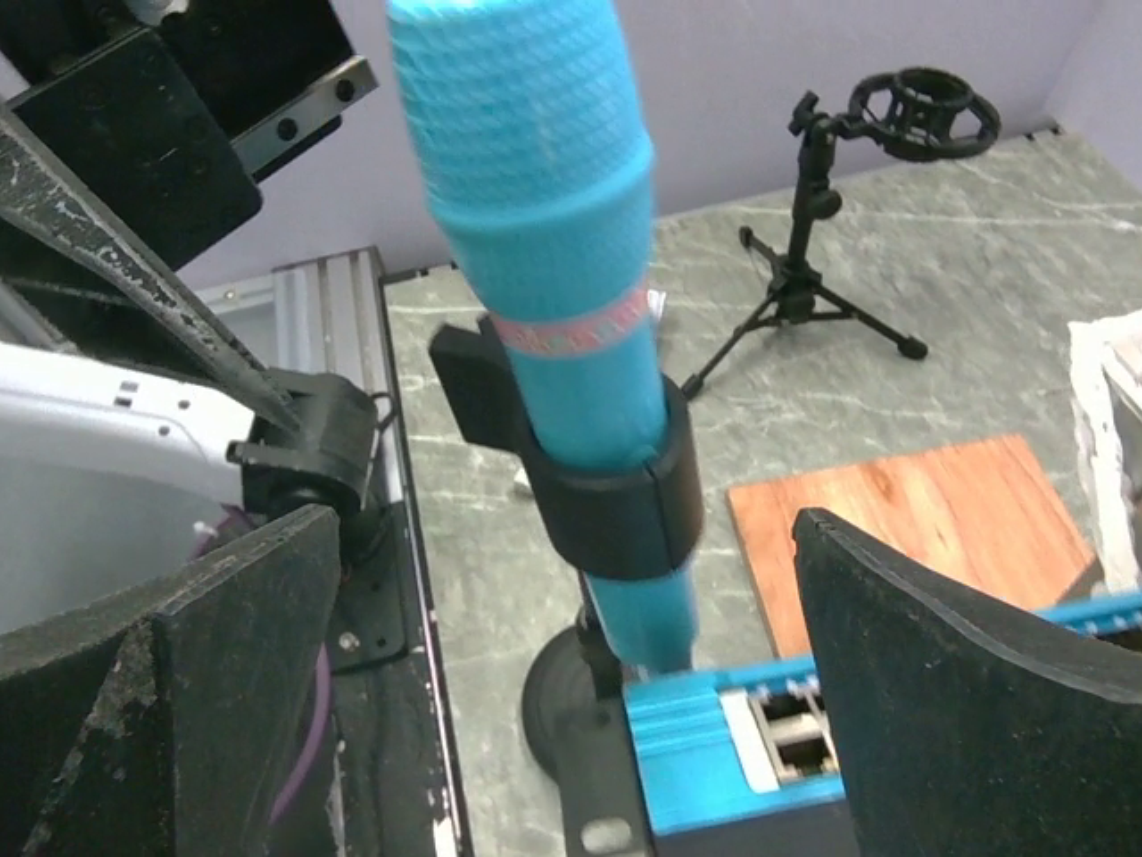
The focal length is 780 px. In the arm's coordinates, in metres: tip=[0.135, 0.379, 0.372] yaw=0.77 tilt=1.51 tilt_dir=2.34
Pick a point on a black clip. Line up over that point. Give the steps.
Black clip: pixel (618, 500)
Going straight down, the gripper lands at: (621, 836)
Error right in the image ~ 0.010 m
Error up in the image ~ 0.022 m
Image right, in the arm's axes = (cos(yaw), sin(yaw)) = (cos(0.77), sin(0.77)) = (0.718, 0.696)
Image up, in the arm's axes = (-sin(yaw), cos(yaw)) = (-0.696, 0.718)
Move = error right * image right + error up * image up = 0.010 * (0.718, 0.696) + 0.022 * (-0.696, 0.718) = (-0.008, 0.023) m
New position = tip + move = (0.135, 0.379) + (-0.008, 0.023) = (0.127, 0.402) m
Distance to move = sqrt((-0.008)**2 + 0.023**2) = 0.024 m
Lined up before the move (within 0.02 m)? 0.024 >= 0.02, so no
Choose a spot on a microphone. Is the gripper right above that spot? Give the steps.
Microphone: pixel (545, 197)
Going straight down, the gripper lands at: (621, 836)
Error right in the image ~ 0.001 m
Error up in the image ~ 0.038 m
Image right, in the arm's axes = (cos(yaw), sin(yaw)) = (cos(0.77), sin(0.77)) = (0.718, 0.696)
Image up, in the arm's axes = (-sin(yaw), cos(yaw)) = (-0.696, 0.718)
Move = error right * image right + error up * image up = 0.001 * (0.718, 0.696) + 0.038 * (-0.696, 0.718) = (-0.026, 0.028) m
New position = tip + move = (0.135, 0.379) + (-0.026, 0.028) = (0.109, 0.407) m
Distance to move = sqrt((-0.026)**2 + 0.028**2) = 0.038 m
Lined up (within 0.02 m)? 0.038 >= 0.02, so no
